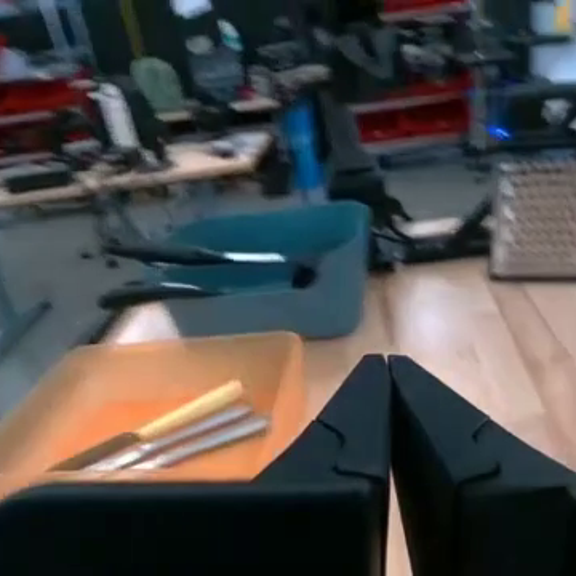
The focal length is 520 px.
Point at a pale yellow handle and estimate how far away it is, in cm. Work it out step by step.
Position in the image: (202, 407)
Opposite edges: (140, 437), (242, 386)
Size in pixels = sqrt((242 - 140)**2 + (437 - 386)**2) = 114 px
Real size ~ 11.2 cm
Depth = focal length * real size / size in pixels = 520 * 11.2 / 114 = 51.1 cm
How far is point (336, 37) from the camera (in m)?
0.474
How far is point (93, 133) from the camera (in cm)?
316.4
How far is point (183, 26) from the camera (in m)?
4.660
